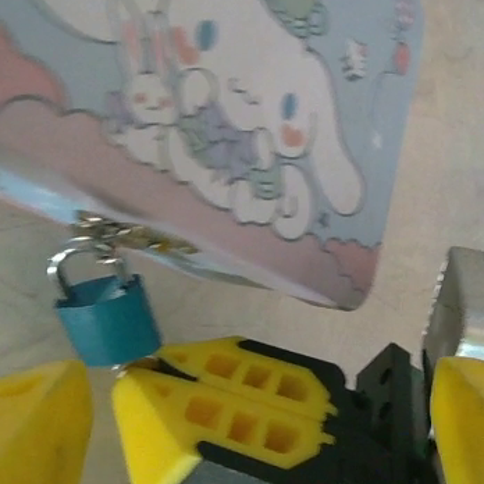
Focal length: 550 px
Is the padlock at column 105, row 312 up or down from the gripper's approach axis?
Move down.
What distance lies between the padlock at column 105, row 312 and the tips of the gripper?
Looks like 7.1 centimeters.
